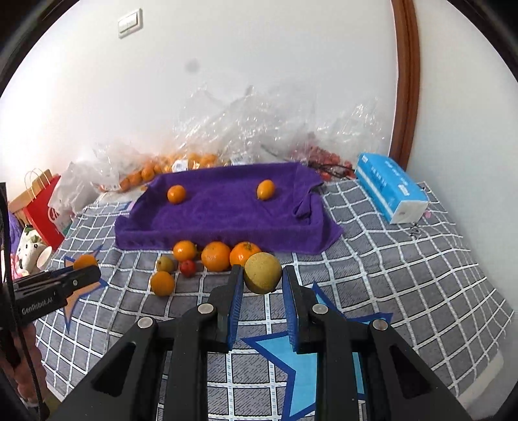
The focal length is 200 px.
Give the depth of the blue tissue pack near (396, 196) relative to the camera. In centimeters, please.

27.1cm

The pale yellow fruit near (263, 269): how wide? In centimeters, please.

2.2cm

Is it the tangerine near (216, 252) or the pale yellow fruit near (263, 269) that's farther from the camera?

The tangerine

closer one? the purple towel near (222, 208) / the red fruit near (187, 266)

The red fruit

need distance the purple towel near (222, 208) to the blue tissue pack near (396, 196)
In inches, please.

12.1in

